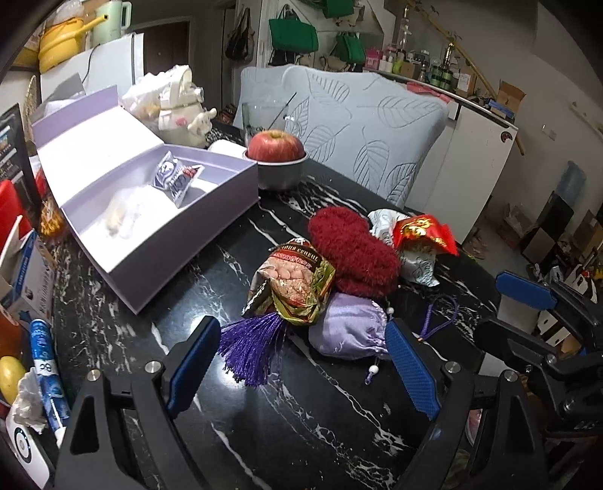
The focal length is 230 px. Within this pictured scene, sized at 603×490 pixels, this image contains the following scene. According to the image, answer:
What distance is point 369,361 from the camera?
170mm

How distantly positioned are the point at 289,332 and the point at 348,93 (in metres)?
0.55

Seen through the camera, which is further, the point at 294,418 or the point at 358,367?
the point at 358,367

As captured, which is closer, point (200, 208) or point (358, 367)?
point (358, 367)

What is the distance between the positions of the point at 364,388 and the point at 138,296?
0.686 ft

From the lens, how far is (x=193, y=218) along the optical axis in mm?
211

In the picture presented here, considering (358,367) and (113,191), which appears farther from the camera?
(113,191)

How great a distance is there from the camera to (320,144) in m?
0.52

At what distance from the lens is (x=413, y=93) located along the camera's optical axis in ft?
1.26

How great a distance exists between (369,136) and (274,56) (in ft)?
5.70

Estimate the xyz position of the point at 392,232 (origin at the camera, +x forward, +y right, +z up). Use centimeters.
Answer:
(21.4, 9.0, 2.2)

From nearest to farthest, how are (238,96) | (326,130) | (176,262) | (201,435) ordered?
(201,435) → (176,262) → (326,130) → (238,96)

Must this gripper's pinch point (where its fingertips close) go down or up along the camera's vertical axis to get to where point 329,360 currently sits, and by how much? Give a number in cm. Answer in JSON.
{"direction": "down", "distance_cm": 4.9}

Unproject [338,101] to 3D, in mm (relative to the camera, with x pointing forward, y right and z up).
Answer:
(471, 94, 375)

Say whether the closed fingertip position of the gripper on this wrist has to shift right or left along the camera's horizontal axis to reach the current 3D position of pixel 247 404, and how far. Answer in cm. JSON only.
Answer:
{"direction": "left", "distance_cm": 3.8}

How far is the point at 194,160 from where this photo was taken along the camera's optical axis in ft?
1.06

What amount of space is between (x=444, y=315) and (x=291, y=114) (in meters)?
0.58

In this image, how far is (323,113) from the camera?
49.5cm

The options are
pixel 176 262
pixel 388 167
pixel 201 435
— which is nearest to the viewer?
pixel 201 435

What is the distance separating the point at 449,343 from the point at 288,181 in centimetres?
28.2

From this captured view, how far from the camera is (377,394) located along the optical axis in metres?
0.15

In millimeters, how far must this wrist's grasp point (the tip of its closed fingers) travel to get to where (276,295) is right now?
36

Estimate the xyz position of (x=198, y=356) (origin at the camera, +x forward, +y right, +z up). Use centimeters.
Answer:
(8.3, -4.2, -4.2)

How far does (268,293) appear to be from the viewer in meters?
0.17

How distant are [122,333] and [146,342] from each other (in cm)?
3.0

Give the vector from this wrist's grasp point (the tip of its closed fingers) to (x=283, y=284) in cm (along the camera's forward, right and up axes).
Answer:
(2.9, -1.2, 1.5)

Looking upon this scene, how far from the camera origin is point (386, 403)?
5.67 inches
